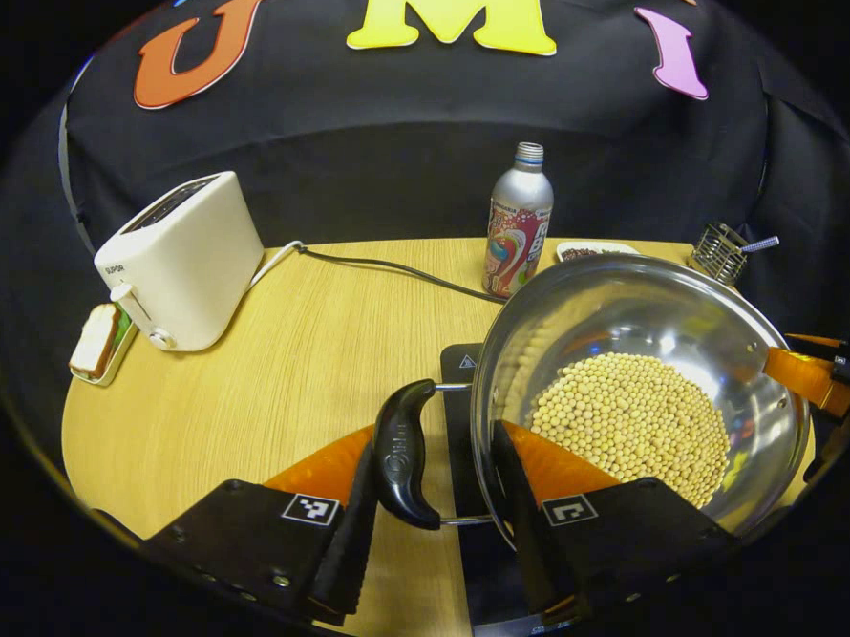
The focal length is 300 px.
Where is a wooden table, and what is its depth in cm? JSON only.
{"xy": [299, 370], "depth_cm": 25.5}
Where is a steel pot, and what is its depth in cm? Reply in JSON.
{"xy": [681, 331], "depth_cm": 20.2}
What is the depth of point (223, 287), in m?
0.28
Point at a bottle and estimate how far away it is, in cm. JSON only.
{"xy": [519, 226], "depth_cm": 27.0}
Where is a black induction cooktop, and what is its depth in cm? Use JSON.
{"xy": [458, 370], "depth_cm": 25.8}
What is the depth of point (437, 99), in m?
0.39
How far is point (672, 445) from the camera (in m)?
0.15
